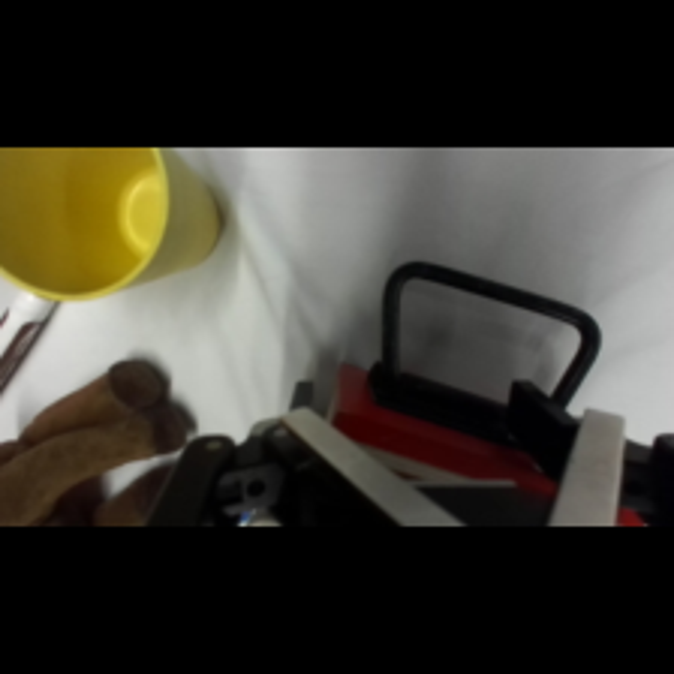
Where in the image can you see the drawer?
[437,428]

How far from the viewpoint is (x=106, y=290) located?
139mm

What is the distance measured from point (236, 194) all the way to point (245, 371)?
101 mm

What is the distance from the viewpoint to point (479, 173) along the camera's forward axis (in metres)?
0.19

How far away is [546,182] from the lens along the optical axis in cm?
19.2

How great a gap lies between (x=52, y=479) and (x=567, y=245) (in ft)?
0.97

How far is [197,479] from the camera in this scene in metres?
0.09

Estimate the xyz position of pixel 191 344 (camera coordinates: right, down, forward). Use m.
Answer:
(-0.087, 0.002, 0.216)

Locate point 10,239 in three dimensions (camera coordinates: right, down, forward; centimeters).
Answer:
(-13.8, -4.3, 15.3)

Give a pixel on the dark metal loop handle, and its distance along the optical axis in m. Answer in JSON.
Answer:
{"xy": [488, 323], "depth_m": 0.205}

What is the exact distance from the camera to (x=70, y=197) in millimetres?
178

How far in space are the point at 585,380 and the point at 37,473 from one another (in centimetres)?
29.6

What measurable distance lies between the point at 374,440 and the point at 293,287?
10.1cm

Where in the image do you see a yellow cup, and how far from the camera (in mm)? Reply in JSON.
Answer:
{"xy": [91, 218], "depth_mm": 190}

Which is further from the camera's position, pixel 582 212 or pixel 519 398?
pixel 582 212

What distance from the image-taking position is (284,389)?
0.22 meters

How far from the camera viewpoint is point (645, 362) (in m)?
0.21

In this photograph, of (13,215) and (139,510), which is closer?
(13,215)

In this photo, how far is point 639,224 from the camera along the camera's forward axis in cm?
19.4

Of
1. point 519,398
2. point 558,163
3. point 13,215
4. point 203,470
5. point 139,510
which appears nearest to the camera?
point 203,470
